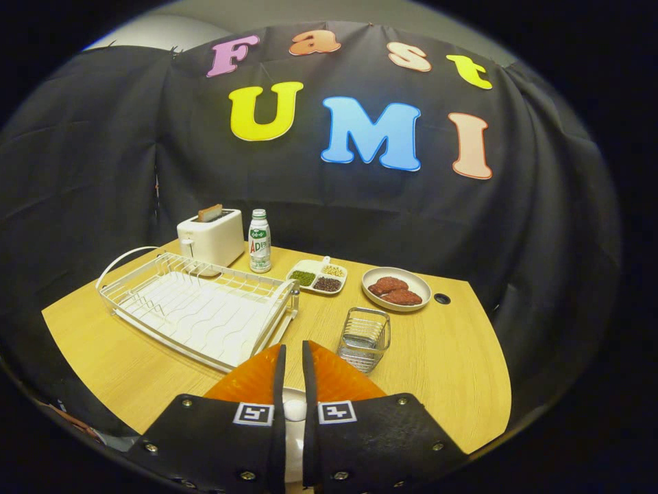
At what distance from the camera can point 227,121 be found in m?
0.720

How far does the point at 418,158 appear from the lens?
2.271ft

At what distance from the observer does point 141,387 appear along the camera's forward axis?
183 mm

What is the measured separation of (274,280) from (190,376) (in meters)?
0.278

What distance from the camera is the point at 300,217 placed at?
829 millimetres

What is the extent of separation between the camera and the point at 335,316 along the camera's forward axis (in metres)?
0.481

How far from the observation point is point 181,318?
37.3cm

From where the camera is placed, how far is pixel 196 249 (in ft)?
1.656

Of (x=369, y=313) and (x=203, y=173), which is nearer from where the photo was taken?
(x=369, y=313)

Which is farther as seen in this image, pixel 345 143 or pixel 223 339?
pixel 345 143

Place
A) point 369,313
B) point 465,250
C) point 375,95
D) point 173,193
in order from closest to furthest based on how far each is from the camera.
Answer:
point 369,313 → point 375,95 → point 465,250 → point 173,193

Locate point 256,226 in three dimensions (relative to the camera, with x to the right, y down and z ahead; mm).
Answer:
(-191, -65, 573)

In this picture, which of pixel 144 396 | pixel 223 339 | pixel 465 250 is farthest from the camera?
pixel 465 250

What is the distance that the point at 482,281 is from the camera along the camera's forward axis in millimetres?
788

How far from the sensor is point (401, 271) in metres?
0.681

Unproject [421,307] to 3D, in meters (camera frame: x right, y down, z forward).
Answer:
(0.237, 0.168, 0.515)

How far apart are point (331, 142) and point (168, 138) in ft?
2.584

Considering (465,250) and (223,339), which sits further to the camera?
(465,250)

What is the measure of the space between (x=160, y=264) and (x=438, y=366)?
2.430 ft

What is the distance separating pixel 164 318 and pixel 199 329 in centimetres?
9.3

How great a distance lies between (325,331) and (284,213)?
55.5cm

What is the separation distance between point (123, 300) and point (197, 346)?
274 mm

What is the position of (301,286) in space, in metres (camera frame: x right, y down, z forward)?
(-0.069, 0.115, 0.560)
